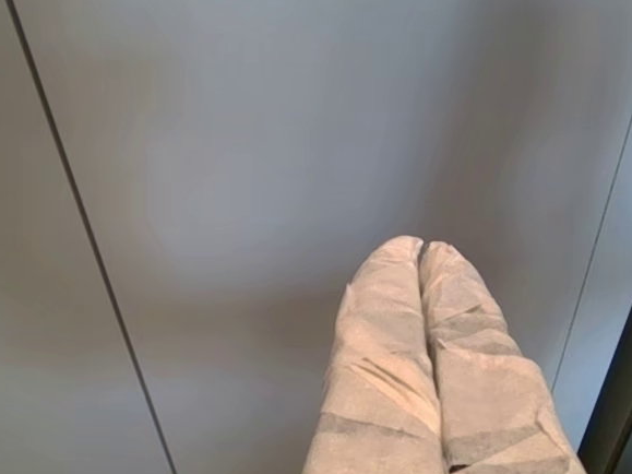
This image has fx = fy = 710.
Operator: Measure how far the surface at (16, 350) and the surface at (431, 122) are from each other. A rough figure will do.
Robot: About 0.41 m
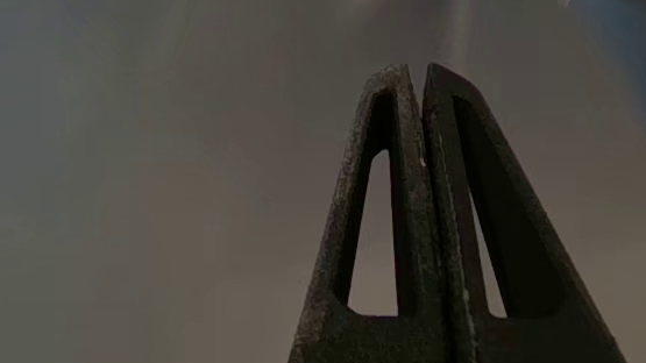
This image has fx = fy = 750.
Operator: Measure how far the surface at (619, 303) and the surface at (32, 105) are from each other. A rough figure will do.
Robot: About 0.50 m
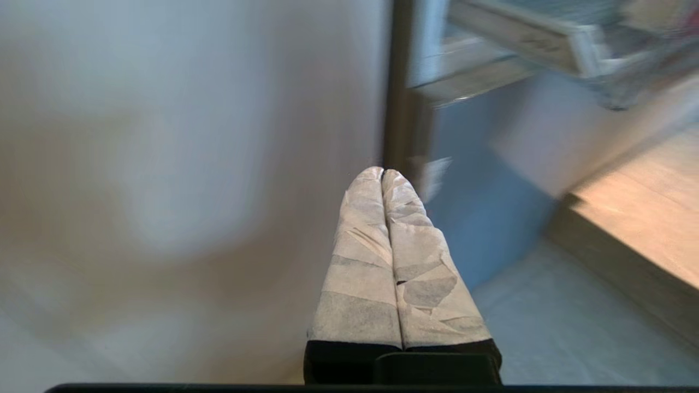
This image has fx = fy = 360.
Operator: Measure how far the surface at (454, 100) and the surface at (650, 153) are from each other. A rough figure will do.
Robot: About 1.69 m
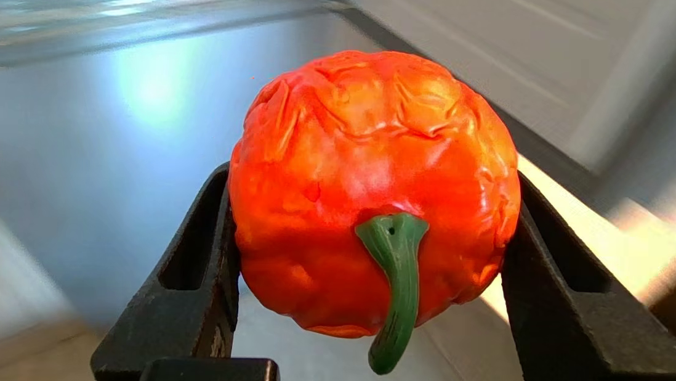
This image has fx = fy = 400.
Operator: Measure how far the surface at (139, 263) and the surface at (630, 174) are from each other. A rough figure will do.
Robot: About 0.86 m
